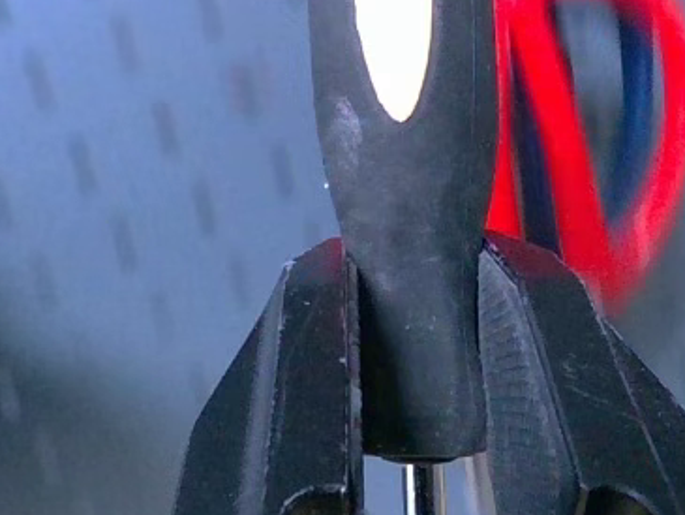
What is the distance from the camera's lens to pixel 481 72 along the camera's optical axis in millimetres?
91

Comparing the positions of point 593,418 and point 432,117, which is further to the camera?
point 432,117

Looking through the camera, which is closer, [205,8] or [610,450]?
[610,450]

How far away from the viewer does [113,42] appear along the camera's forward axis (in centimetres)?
20.2

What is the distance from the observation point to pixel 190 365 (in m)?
0.232

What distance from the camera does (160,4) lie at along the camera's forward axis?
0.202 meters

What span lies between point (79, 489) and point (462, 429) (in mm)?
183

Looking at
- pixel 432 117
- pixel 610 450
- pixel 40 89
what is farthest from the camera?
pixel 40 89

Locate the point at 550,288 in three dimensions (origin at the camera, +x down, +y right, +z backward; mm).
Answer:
(3, 23, -81)

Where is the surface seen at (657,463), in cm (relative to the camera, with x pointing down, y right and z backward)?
(1.7, 2.7, -6.4)

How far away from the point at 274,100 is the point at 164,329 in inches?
3.04

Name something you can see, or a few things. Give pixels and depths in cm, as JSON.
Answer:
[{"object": "small orange-and-black screwdriver", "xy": [402, 121], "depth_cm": 8.9}]

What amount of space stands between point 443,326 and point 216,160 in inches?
5.45

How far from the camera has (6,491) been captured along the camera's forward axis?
23.4 cm

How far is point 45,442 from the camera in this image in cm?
23.2

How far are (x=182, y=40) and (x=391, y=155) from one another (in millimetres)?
135

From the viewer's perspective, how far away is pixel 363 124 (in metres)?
0.091

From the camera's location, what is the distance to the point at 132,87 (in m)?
0.206
